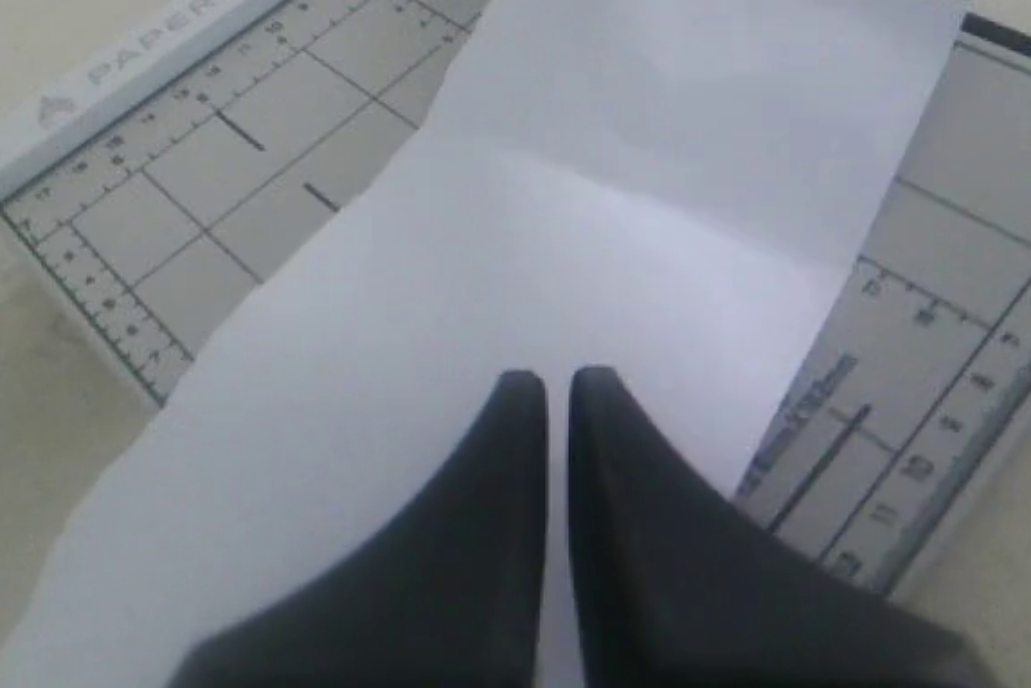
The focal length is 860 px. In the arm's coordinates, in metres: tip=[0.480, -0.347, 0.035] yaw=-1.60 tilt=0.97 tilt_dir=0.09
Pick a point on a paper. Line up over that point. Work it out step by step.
Paper: at (645, 173)
Spot straight below the gripper: (570, 510)
Error right in the image ~ 0.017 m
Error up in the image ~ 0.073 m
Image right, in the arm's axes = (cos(yaw), sin(yaw)) = (cos(-1.60), sin(-1.60)) = (-0.029, -1.000)
Image up, in the arm's axes = (-sin(yaw), cos(yaw)) = (1.000, -0.029)
Move = error right * image right + error up * image up = 0.017 * (-0.029, -1.000) + 0.073 * (1.000, -0.029) = (0.073, -0.019) m
New position = tip + move = (0.480, -0.347) + (0.073, -0.019) = (0.553, -0.366) m
Distance to move = sqrt(0.073**2 + (-0.019)**2) = 0.075 m
Already lined up (within 0.02 m)? 0.075 >= 0.02, so no
